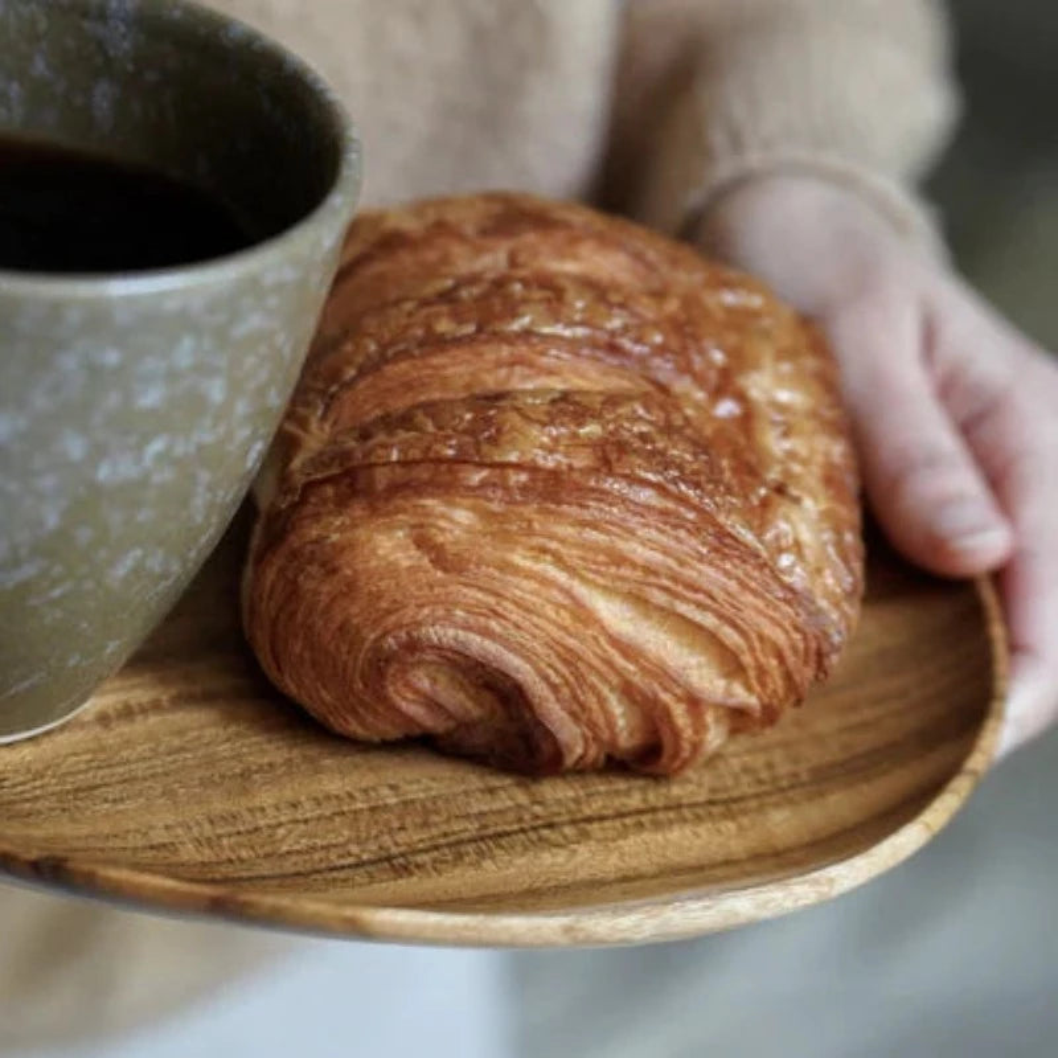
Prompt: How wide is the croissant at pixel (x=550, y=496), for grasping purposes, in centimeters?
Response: 9.2 cm.

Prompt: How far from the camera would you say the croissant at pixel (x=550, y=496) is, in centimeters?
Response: 41.2 cm.

